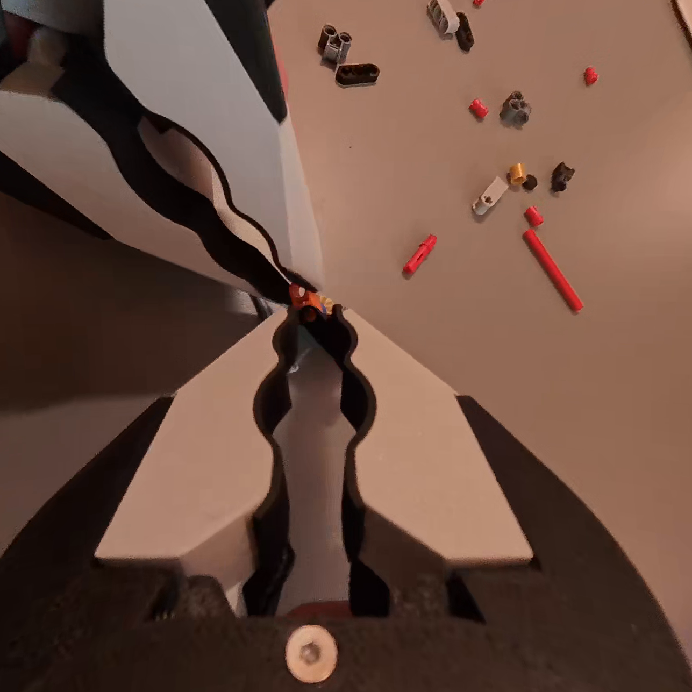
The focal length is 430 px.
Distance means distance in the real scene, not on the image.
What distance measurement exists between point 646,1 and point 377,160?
11.43 inches

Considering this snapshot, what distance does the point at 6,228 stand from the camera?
0.14 meters

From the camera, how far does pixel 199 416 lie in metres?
0.09

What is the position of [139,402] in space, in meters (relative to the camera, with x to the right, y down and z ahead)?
(-0.073, 0.020, 0.146)

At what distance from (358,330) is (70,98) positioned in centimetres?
8.8

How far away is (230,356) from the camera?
10.5 centimetres

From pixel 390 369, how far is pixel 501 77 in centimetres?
23.8

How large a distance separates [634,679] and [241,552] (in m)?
0.05

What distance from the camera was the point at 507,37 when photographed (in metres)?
0.27

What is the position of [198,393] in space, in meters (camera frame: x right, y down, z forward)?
(-0.033, 0.010, 0.092)

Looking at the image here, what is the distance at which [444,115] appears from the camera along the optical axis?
23.7cm

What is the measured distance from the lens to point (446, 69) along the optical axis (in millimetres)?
247

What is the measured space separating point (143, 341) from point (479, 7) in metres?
0.28

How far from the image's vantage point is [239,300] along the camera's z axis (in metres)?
0.17

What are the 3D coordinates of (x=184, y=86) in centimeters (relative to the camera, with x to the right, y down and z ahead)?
(-3.7, -5.8, 9.6)

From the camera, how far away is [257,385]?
0.10 m

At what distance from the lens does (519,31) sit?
0.912 ft
